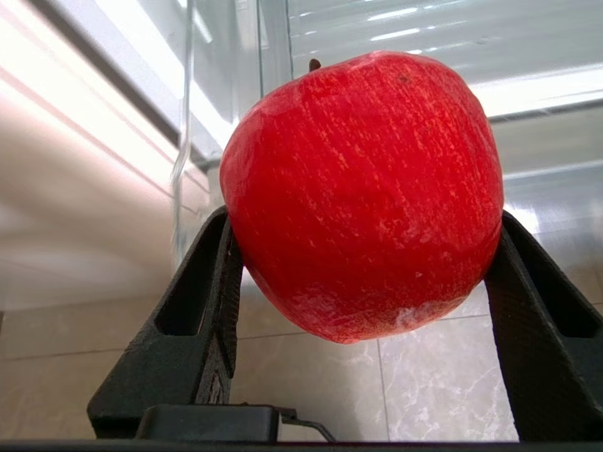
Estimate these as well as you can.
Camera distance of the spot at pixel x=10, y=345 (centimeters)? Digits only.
133.2

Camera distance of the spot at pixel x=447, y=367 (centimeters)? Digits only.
104.6

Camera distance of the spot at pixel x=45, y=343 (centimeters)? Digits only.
132.6

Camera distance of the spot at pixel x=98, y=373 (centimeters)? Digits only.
123.6

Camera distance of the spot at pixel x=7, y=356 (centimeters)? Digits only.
132.3

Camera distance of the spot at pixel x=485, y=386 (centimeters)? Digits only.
100.9

